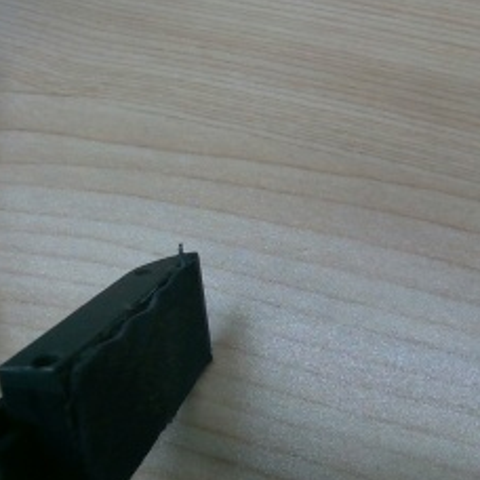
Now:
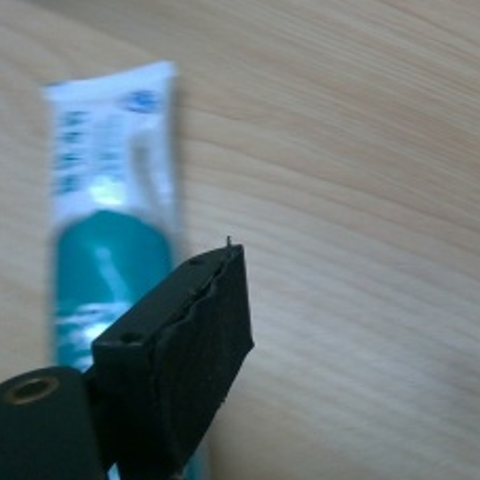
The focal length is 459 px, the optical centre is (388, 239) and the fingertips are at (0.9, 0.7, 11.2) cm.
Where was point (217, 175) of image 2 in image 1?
[31, 172]
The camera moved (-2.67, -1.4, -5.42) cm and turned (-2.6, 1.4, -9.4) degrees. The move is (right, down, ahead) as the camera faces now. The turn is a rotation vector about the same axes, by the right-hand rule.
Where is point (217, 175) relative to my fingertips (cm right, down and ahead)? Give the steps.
Match in image 1: (31, 172)
Lens distortion: small
Without the rotation = (31, 172) rotated by (2.6, -1.4, 9.4) degrees = (27, 89)
Parallax in x = 27 − 217 = -190 px
Pixels from centre = 27 − 388 = -361 px
Depth = (focal length × move right − pixels from centre × move ahead) ÷ parallax = (459 × (-2.67) − (-361) × (-5.42)) ÷ (-190) = (-1225.53 − 1956.62) ÷ (-190) = -3182.15 ÷ (-190) = 16.7 cm
Right of the camera = (x − centre x) × depth ÷ focal length = (217 − 388) × 16.7 ÷ 459 = -6.2 cm
Down from the camera = (y − centre y) × depth ÷ focal length = (175 − 239) × 16.7 ÷ 459 = -2.3 cm
Offset = (right, down, depth) − fingertips = (-6.2, -2.3, 16.7) − (0.9, 0.7, 11.2) = (-7.1, -3.0, 5.5) cm
Is that point where the fingertips would close? no
